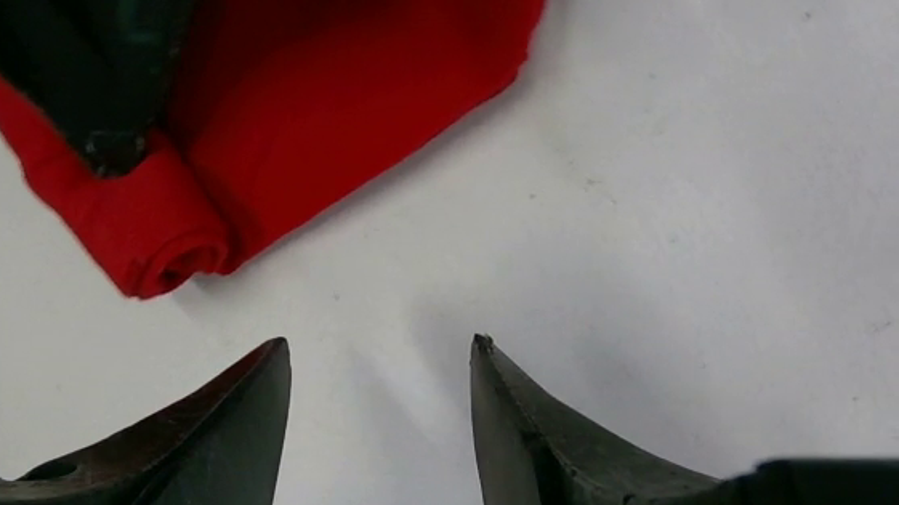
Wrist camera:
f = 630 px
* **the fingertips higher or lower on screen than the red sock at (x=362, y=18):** lower
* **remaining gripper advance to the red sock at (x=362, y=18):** 3.6in
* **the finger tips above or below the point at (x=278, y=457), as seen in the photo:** above
